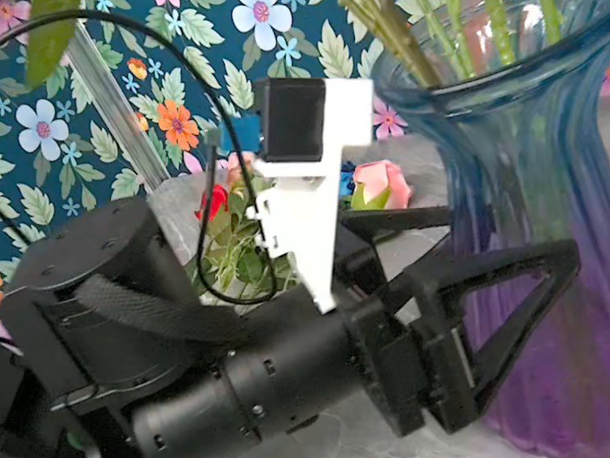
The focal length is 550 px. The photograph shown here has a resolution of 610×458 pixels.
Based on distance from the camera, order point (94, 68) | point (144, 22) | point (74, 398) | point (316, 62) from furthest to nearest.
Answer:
1. point (94, 68)
2. point (144, 22)
3. point (316, 62)
4. point (74, 398)

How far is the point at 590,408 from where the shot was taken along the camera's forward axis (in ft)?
0.962

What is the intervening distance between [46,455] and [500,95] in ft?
0.772

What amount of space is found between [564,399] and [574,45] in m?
0.168

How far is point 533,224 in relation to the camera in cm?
25.9

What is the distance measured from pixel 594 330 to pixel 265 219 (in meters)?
0.166

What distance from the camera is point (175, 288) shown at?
0.691ft

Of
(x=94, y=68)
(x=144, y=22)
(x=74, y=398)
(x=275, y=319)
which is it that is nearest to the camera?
(x=74, y=398)

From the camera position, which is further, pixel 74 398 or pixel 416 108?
pixel 416 108

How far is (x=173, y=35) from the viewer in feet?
2.731

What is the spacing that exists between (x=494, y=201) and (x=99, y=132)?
2.783 feet

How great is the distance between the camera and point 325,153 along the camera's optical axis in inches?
8.85

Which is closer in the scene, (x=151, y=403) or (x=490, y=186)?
(x=151, y=403)

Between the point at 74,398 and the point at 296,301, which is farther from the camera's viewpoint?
the point at 296,301

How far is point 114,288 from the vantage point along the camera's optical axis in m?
0.189

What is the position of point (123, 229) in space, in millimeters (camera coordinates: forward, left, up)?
(204, 69, 0)

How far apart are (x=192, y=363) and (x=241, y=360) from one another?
2.1cm

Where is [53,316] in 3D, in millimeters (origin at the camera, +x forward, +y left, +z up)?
(196, 95, -31)

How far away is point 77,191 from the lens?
922mm

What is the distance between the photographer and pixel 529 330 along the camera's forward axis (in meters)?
0.238

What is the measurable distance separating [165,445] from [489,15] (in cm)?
22.6

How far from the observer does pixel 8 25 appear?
2.773 feet

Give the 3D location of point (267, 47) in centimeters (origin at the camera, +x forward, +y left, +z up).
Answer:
(77.2, 5.4, 22.5)
